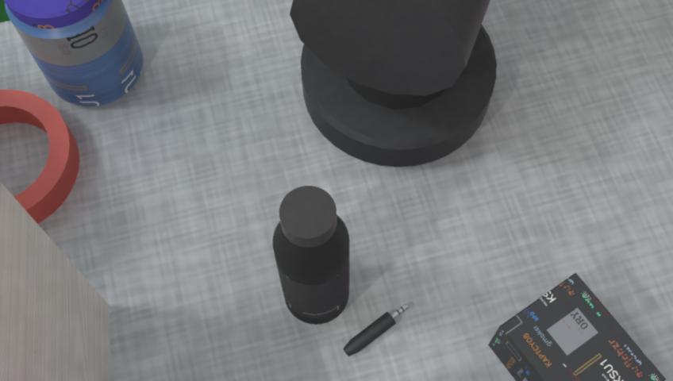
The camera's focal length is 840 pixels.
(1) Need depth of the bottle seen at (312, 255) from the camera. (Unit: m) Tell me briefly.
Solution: Looks like 0.451 metres.
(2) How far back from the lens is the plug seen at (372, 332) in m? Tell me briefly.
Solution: Depth: 0.539 metres.
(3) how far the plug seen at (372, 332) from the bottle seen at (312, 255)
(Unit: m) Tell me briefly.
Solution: The distance is about 0.111 metres.
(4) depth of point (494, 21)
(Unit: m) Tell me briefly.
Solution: The depth is 0.651 metres.
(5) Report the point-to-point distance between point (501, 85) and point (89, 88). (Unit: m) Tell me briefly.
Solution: I get 0.301 metres.
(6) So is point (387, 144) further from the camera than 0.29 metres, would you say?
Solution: yes
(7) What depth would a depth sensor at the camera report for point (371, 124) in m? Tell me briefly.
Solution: It's about 0.574 metres away.
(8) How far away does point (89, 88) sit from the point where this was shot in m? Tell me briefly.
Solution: Approximately 0.595 metres.
